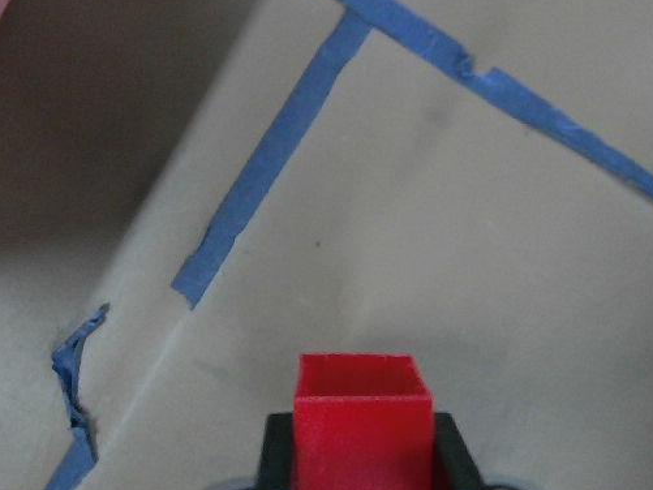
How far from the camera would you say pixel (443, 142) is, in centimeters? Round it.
19 centimeters
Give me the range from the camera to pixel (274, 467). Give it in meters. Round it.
0.13 meters
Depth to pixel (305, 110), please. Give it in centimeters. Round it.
18 centimeters
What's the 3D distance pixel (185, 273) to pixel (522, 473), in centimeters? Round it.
13 centimeters
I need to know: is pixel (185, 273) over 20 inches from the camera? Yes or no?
No
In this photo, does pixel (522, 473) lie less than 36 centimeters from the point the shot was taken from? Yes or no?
Yes
